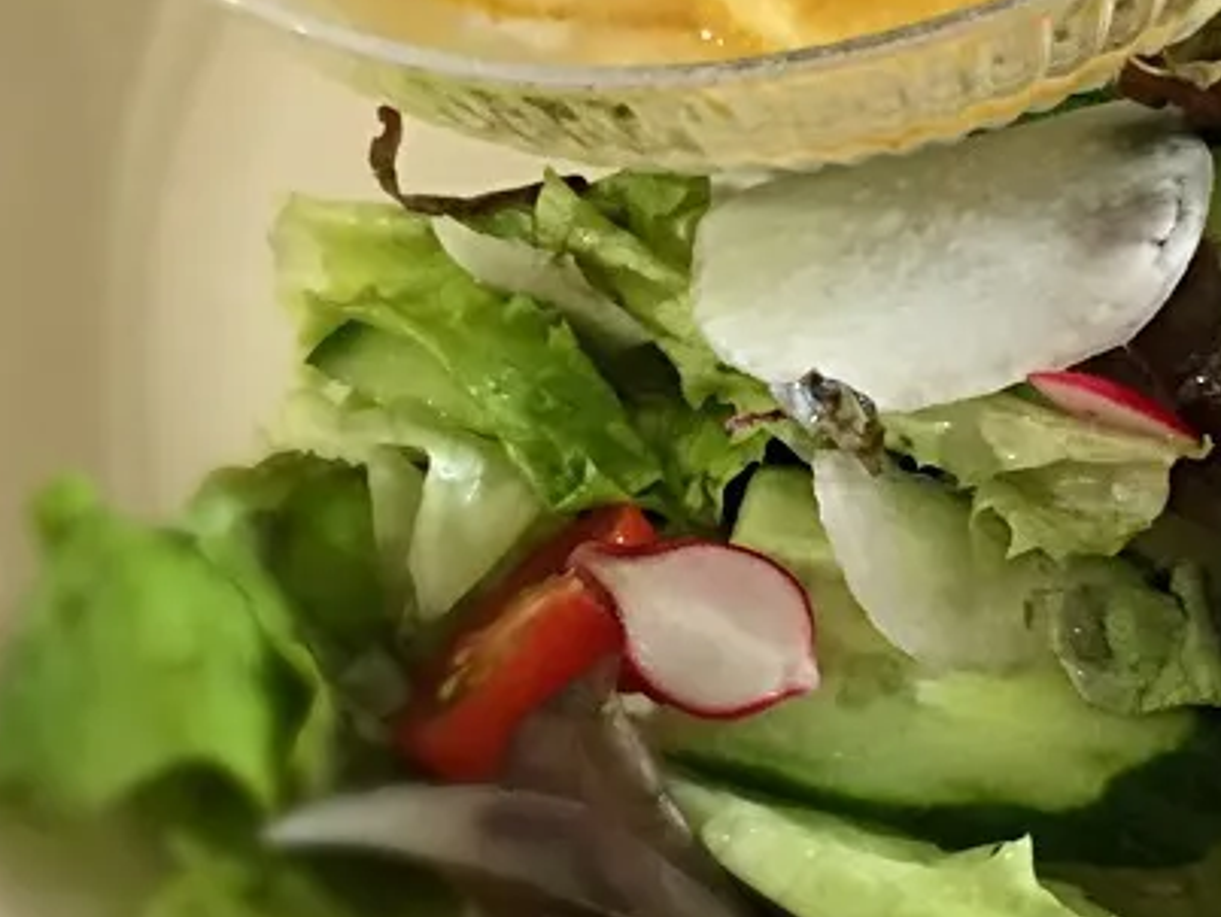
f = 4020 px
**Estimate the real-world distance between pixel column 782, row 800 and the radish slice @ column 958, row 259. I need it in meters. Use a full sentence.**
The actual distance between pixel column 782, row 800 and the radish slice @ column 958, row 259 is close to 0.047 metres.

**Give me the direct distance from pixel column 1161, row 365 to the cucumber slice @ column 979, row 739. I need it in meters. Use a full sentence.**
Pixel column 1161, row 365 and the cucumber slice @ column 979, row 739 sit about 0.034 metres from each other.

**Distance of the cucumber slice @ column 979, row 739 from the lens, in meters? Use a full sentence.**
The cucumber slice @ column 979, row 739 has a depth from the camera of 0.333 metres.

